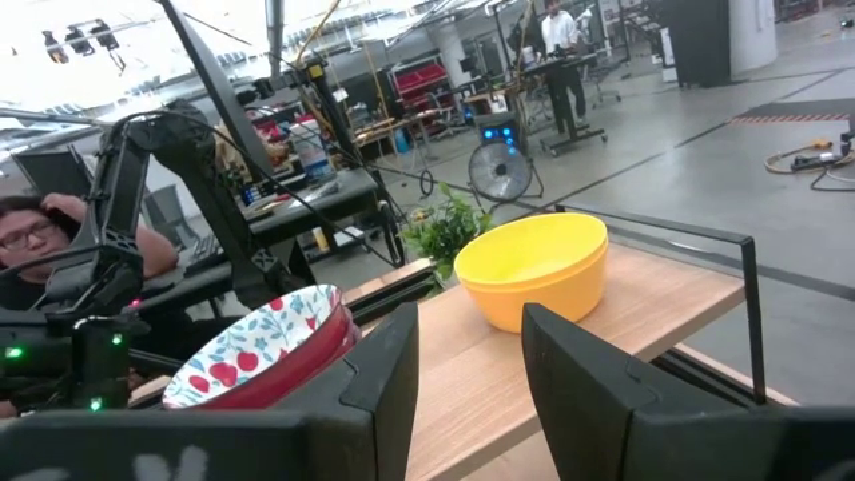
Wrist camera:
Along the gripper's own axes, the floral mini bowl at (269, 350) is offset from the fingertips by 0.132 meters left, 0.136 meters down and 0.180 meters forward.
